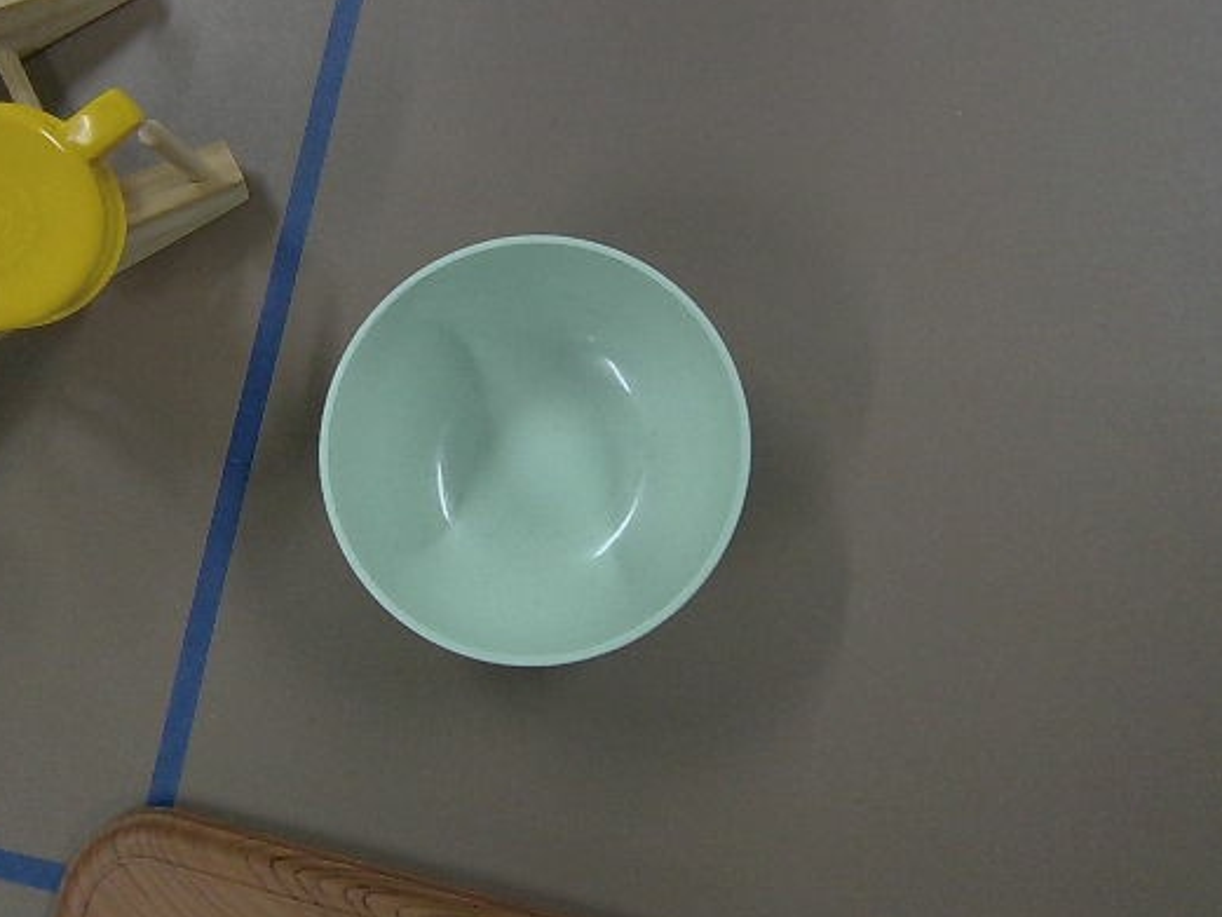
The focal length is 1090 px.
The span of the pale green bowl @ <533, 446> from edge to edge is 133 mm.
